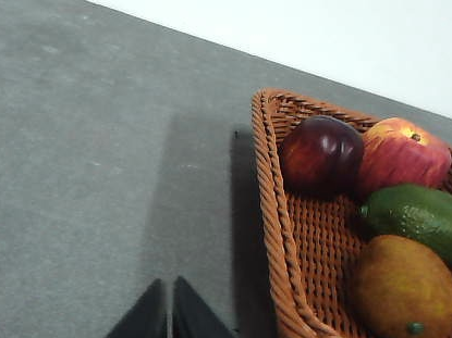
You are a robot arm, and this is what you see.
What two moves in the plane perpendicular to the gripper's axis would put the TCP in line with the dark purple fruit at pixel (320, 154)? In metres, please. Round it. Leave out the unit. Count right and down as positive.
(0.11, 0.04)

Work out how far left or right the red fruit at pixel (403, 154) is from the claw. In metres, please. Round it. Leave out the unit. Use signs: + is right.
0.17

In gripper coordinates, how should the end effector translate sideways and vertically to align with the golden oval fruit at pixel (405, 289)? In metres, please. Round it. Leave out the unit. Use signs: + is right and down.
(0.12, 0.08)

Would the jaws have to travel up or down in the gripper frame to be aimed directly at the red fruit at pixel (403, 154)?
down

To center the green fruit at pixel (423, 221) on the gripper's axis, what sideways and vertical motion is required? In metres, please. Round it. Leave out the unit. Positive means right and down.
(0.17, 0.08)

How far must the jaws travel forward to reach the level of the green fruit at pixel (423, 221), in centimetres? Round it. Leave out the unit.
20

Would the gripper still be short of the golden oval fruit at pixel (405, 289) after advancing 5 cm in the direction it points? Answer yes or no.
yes

